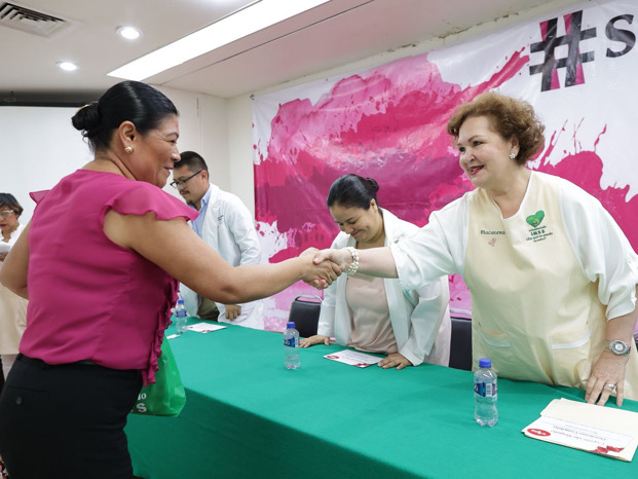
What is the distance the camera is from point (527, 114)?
1.52 meters

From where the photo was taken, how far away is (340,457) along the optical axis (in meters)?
1.12

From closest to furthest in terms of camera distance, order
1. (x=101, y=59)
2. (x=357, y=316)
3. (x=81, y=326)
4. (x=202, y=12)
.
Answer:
(x=81, y=326) → (x=357, y=316) → (x=202, y=12) → (x=101, y=59)

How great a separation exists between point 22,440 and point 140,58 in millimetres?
3374

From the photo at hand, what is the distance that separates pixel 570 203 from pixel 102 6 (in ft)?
9.13

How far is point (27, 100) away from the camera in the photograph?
458 cm

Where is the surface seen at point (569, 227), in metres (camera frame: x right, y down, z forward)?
(0.79, -0.04, 1.37)

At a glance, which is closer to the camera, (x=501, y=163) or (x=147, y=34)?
(x=501, y=163)

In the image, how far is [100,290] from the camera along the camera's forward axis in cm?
96

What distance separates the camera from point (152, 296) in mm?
1029

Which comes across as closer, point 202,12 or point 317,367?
point 317,367

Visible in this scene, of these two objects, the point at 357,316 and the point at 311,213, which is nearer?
the point at 357,316

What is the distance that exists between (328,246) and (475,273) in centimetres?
258

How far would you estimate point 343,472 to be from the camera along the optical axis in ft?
3.66

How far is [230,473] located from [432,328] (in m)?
0.94

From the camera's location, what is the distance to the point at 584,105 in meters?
2.54

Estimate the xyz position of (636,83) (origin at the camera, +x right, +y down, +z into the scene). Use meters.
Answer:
(1.71, -0.84, 2.34)

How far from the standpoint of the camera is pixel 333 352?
2036mm

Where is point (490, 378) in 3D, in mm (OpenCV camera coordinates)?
(475, 385, 1215)

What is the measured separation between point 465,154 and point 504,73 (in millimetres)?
1667

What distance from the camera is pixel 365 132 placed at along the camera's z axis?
144 inches

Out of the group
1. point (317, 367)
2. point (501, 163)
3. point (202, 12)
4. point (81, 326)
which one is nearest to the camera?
point (81, 326)

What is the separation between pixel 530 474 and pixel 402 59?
10.2ft
